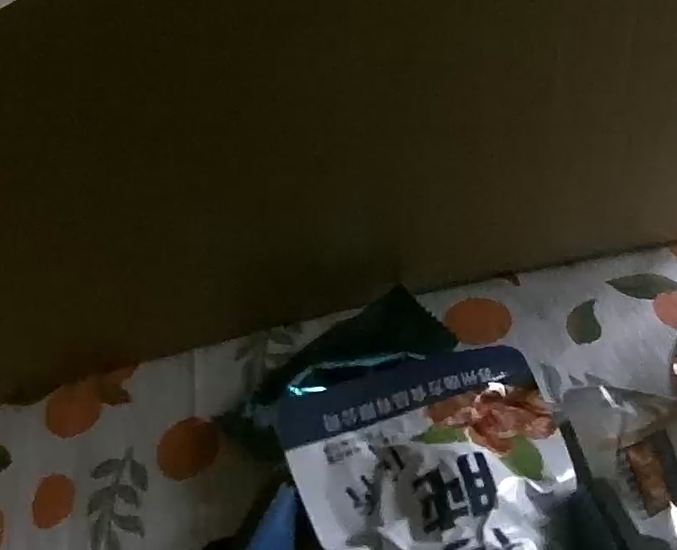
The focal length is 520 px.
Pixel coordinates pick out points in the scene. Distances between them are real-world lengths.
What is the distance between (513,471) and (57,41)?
5.60 inches

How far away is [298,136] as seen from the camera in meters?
0.126

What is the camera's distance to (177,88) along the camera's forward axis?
0.365 feet

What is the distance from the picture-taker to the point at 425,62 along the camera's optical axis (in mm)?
116

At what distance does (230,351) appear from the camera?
169 mm

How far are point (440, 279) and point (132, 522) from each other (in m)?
0.122

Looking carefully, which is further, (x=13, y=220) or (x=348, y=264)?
(x=348, y=264)

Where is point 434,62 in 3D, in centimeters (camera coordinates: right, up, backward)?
(2.1, 5.2, -11.6)

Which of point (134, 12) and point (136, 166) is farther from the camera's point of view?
point (136, 166)

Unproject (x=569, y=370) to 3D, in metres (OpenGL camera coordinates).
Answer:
(0.067, -0.027, -0.139)

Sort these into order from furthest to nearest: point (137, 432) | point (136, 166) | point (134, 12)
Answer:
point (137, 432) → point (136, 166) → point (134, 12)

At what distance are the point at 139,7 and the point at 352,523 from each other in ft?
0.403

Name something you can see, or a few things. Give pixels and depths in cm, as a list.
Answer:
- cardboard box (308,136): 12.6 cm
- dark green packet (359,347): 14.2 cm

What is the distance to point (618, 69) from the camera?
11.9 cm

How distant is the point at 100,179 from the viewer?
4.84 inches

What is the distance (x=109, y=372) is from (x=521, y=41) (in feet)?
0.543

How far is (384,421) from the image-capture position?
0.121 meters

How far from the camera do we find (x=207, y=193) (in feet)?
0.435
